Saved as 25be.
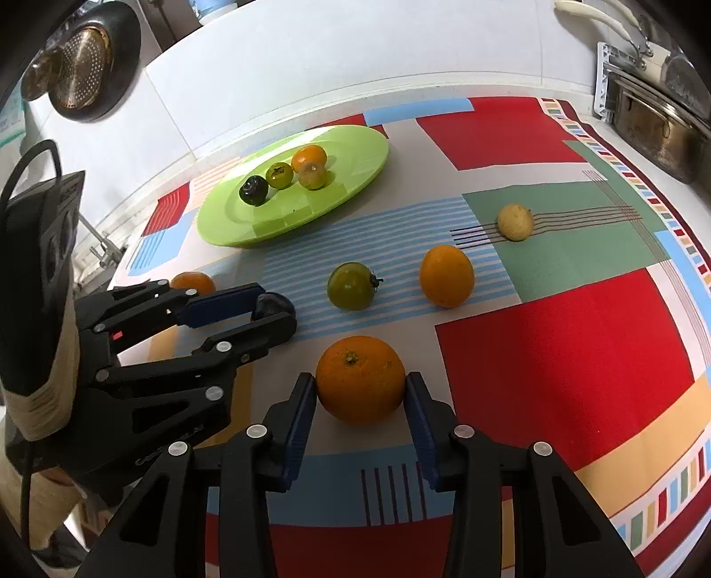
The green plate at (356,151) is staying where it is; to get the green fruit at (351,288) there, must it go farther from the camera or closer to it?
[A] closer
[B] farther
[B] farther
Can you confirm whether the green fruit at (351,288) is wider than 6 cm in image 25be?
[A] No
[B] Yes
[A] No
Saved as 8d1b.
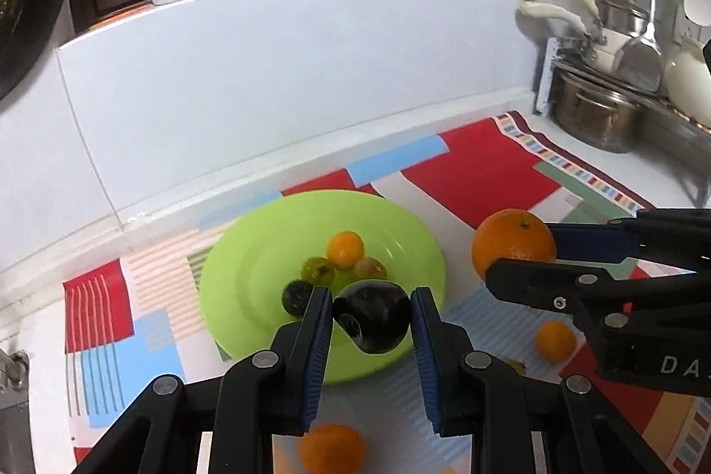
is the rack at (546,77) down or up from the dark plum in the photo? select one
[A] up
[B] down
[A] up
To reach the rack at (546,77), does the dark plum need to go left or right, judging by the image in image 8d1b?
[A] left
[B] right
[B] right
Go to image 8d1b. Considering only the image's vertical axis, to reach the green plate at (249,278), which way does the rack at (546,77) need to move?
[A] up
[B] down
[B] down
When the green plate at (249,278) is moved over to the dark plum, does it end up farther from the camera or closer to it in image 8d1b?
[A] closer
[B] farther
[A] closer
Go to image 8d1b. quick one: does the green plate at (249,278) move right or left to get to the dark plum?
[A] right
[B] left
[A] right
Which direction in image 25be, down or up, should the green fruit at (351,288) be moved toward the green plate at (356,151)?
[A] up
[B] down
[A] up
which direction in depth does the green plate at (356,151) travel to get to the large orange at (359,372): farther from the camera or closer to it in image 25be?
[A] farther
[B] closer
[B] closer
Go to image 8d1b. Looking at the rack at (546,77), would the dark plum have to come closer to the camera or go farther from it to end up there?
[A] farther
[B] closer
[A] farther
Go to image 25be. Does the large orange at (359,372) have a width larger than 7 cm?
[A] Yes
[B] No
[B] No
